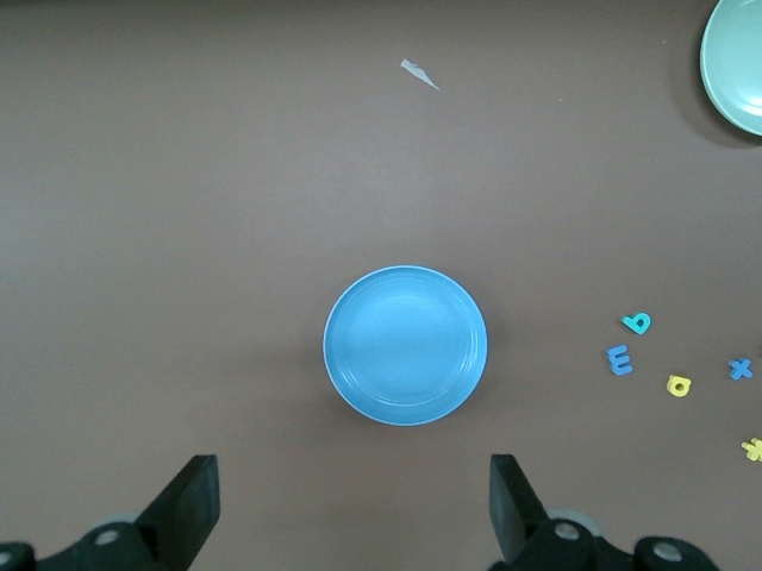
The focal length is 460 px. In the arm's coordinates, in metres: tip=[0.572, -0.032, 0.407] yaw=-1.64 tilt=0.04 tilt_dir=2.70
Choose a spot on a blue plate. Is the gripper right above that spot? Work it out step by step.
Blue plate: pixel (406, 332)
Where the gripper would land: (381, 299)
Gap right in the picture: about 0.031 m
Gap up in the picture: about -0.041 m
Picture right, in the arm's axes = (cos(yaw), sin(yaw)) = (cos(-1.64), sin(-1.64)) = (-0.069, -0.998)
Picture up, in the arm's axes = (-sin(yaw), cos(yaw)) = (0.998, -0.069)
Move = gap right * picture right + gap up * picture up = 0.031 * (-0.069, -0.998) + (-0.041) * (0.998, -0.069) = (-0.043, -0.028) m
New position = tip + move = (0.572, -0.032) + (-0.043, -0.028) = (0.529, -0.060) m
Distance to move = sqrt((-0.043)^2 + (-0.028)^2) = 0.051 m
Lined up (within 0.02 m)? 0.051 >= 0.02, so no
